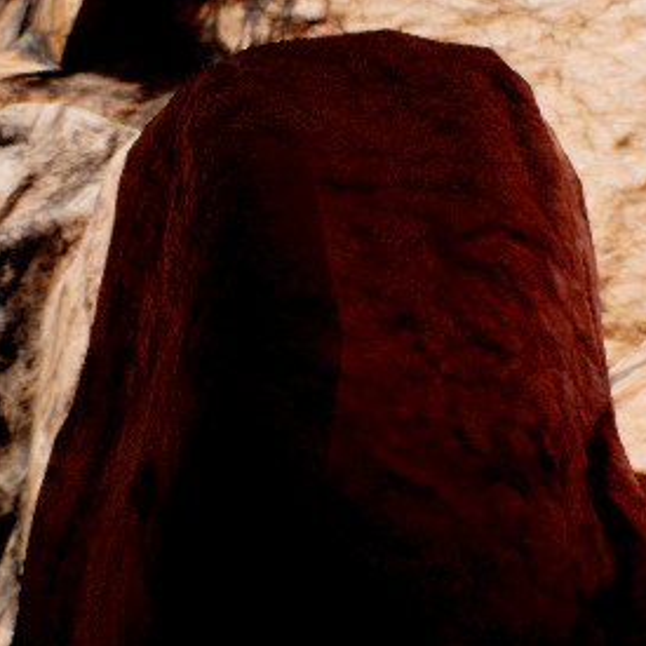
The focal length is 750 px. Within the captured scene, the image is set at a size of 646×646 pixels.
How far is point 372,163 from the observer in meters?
2.43

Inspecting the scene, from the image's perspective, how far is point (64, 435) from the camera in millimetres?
4027

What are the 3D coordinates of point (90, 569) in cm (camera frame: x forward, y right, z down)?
(277, -80, 87)

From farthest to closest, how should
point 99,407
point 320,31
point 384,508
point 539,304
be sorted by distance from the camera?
point 320,31, point 99,407, point 539,304, point 384,508

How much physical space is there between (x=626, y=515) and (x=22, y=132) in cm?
586

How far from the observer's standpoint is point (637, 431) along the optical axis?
667 cm

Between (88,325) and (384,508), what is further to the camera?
(88,325)

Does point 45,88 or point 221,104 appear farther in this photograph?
point 45,88

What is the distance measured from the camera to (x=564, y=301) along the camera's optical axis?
2.32 m

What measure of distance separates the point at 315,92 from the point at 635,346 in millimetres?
7287

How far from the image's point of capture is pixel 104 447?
331cm

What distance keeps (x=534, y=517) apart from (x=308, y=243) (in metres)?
0.91

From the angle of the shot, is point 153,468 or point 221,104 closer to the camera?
point 153,468

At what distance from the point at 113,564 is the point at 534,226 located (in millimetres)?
1678

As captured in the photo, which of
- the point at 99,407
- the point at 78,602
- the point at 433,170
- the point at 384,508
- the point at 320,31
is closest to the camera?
the point at 384,508

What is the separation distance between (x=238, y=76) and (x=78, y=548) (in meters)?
1.91

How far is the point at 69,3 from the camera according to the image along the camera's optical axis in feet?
50.6

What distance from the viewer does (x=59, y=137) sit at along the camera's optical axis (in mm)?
6217

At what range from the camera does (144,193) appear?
149 inches

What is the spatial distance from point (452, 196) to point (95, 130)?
463cm

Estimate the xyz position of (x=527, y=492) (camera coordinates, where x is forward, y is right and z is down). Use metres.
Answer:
(1.87, 0.52, 0.42)

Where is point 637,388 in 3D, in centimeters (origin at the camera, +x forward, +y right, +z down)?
(746, 325, 67)

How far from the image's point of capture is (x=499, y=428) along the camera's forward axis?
6.25ft
